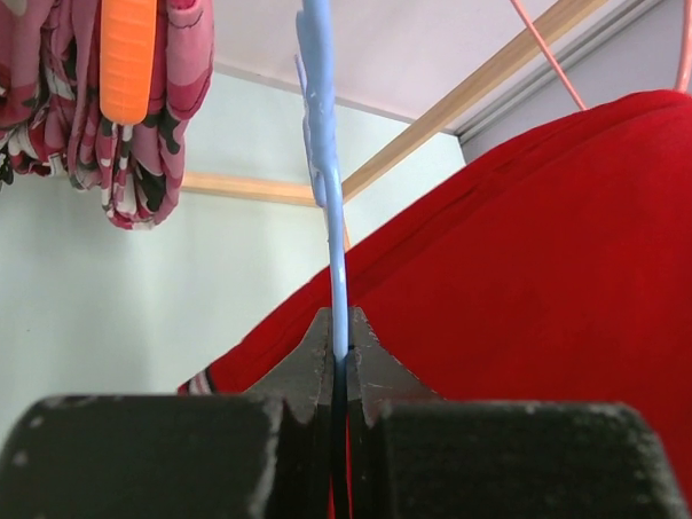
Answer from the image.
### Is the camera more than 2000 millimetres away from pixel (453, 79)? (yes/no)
No

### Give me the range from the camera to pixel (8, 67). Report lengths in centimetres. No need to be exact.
22 centimetres

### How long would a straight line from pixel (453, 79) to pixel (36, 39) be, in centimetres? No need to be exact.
72 centimetres

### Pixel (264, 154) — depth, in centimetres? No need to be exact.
63 centimetres

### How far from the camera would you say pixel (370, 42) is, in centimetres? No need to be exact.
67 centimetres

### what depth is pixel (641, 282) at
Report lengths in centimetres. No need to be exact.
18 centimetres

